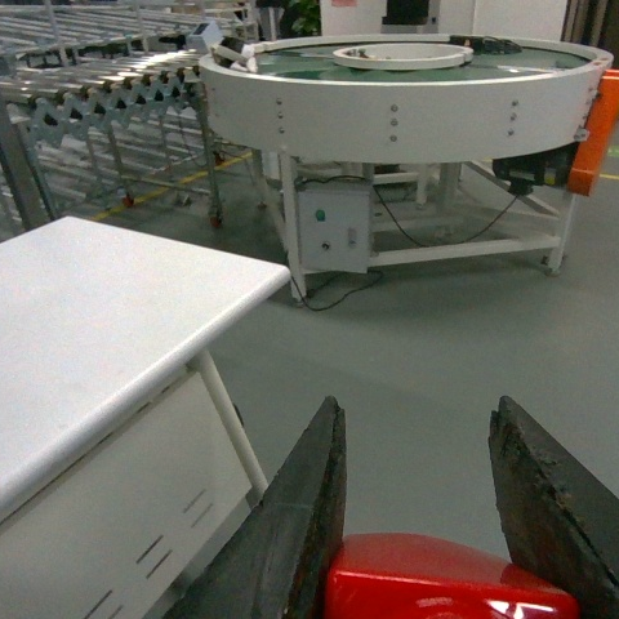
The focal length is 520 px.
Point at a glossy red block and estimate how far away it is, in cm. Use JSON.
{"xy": [449, 584], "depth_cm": 6.4}
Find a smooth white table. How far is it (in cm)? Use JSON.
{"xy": [44, 335], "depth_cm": 61.5}
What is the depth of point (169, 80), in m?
2.275
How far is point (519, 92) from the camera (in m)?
1.598
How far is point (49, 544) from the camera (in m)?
0.624
